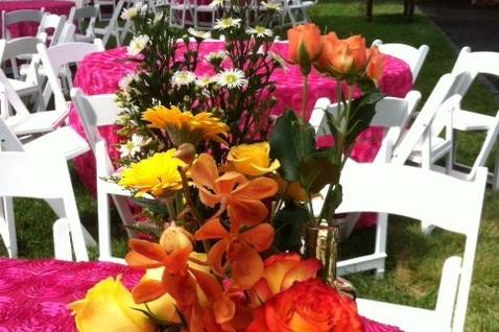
The length of the white folding chair located at (394, 126) is about 70 cm.
